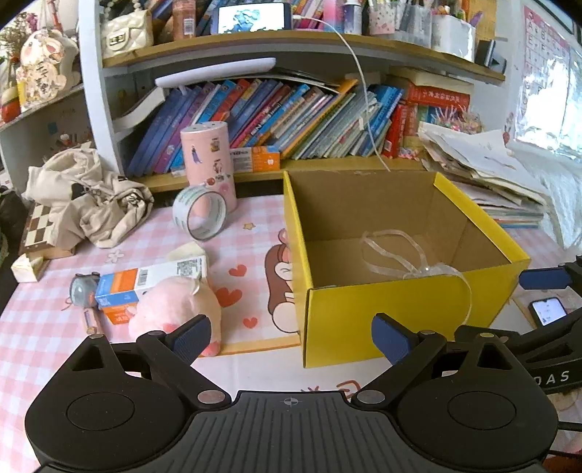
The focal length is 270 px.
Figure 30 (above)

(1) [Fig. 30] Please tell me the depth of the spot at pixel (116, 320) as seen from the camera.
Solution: Approximately 280 mm.
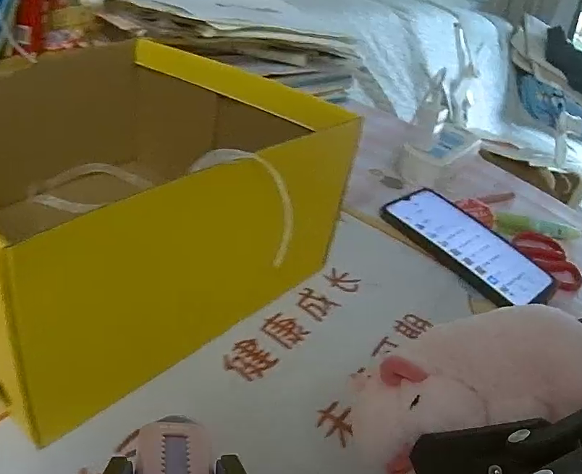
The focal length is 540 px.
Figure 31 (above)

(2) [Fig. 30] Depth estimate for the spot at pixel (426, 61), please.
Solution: Approximately 496 mm.
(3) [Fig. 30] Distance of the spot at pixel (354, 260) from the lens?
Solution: Approximately 381 mm.
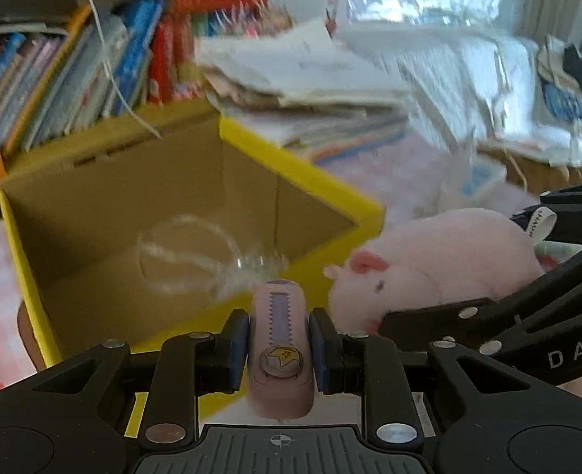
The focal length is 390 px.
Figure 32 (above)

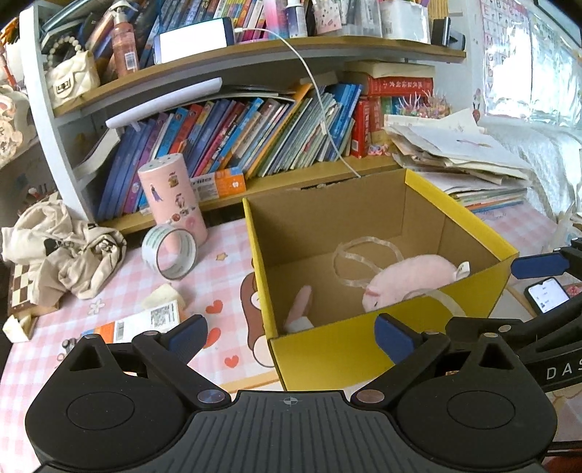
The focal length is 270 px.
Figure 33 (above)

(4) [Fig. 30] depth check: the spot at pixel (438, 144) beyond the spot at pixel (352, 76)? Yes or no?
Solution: No.
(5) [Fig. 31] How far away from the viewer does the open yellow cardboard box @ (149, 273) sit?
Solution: Approximately 230 mm.
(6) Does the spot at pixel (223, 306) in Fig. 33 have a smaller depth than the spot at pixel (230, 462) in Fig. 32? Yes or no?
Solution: No.
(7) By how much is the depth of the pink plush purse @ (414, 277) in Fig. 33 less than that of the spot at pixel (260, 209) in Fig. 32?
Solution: 159 mm.
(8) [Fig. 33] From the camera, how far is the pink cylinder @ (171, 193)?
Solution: Approximately 395 mm.
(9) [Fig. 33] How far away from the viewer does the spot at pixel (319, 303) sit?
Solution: Approximately 333 mm.
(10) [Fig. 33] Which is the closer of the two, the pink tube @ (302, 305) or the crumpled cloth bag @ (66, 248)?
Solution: The pink tube.
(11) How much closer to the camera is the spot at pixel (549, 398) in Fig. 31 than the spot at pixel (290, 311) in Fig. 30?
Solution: 142 mm.
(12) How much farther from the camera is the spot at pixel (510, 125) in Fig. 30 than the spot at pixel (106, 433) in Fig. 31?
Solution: 262 mm.
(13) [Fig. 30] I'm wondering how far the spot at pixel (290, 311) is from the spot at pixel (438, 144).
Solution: Approximately 413 mm.
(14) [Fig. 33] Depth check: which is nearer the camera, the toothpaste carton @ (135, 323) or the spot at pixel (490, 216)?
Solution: The toothpaste carton @ (135, 323).
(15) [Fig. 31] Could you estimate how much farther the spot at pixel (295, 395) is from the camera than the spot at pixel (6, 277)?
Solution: Approximately 121 mm.
